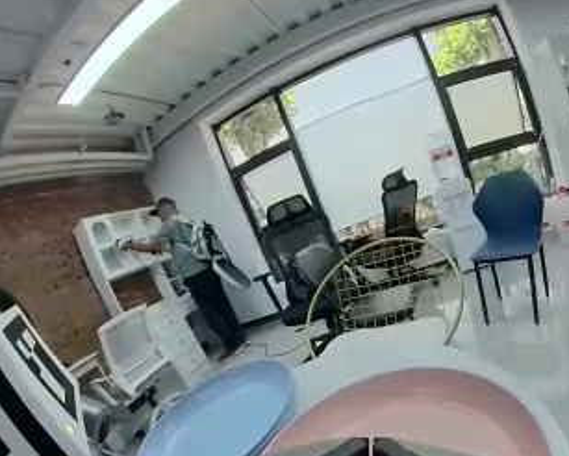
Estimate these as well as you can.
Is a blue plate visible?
Yes.
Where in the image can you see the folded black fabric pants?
Not found.
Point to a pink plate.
(425, 412)
